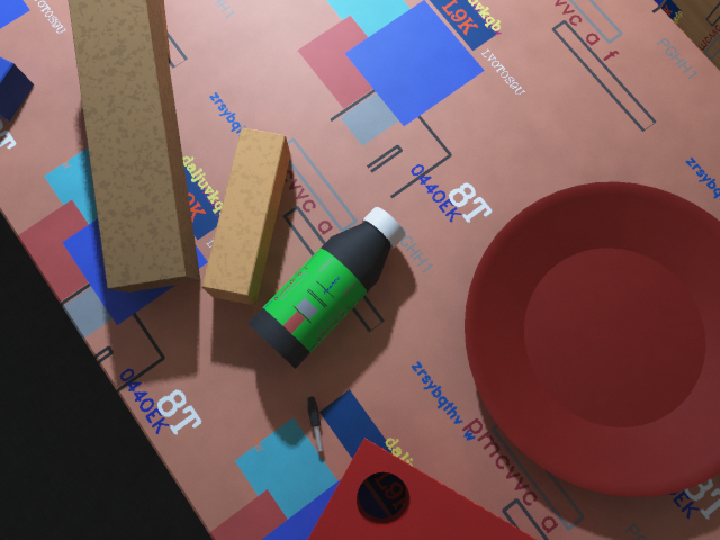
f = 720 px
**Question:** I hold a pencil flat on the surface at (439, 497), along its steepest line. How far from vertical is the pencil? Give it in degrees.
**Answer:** 90

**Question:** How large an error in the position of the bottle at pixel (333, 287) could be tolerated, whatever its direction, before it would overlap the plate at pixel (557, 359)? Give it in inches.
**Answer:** 2.2

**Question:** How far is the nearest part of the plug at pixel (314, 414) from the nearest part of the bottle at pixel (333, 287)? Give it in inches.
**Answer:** 0.9

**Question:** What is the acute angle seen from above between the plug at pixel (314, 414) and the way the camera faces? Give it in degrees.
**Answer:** 9

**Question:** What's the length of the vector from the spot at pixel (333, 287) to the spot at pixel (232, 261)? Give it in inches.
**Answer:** 2.9

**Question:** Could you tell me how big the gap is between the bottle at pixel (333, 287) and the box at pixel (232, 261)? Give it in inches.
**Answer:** 0.4

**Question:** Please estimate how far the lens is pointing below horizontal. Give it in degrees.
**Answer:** 77

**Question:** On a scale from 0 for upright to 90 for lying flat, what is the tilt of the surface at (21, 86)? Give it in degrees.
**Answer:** 0

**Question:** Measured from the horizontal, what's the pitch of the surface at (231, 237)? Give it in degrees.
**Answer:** 0

